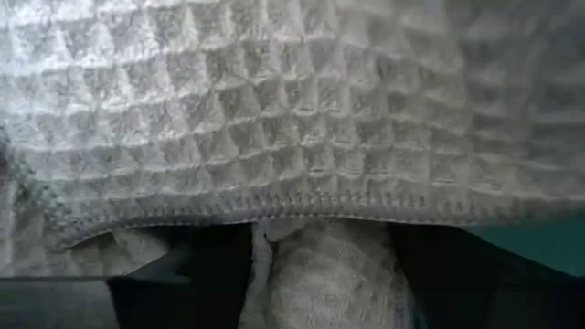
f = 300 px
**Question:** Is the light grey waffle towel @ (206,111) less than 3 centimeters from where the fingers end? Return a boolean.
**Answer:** false

